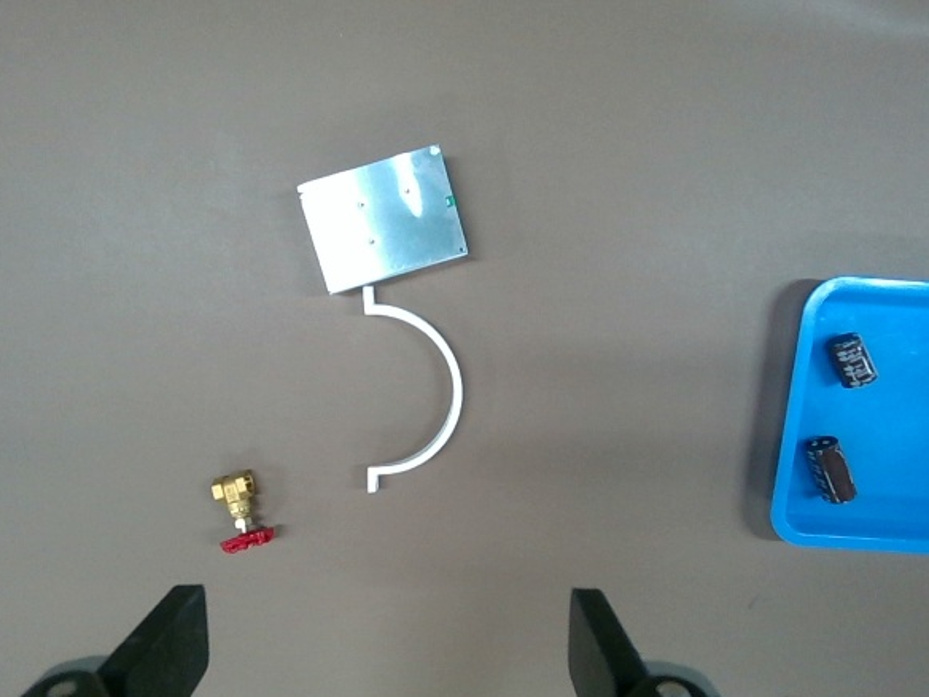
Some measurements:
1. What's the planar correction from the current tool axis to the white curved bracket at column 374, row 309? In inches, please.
Left 1.5 inches, up 3.9 inches
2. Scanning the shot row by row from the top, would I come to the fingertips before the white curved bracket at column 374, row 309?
No
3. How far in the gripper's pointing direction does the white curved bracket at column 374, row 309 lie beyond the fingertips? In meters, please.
0.422 meters
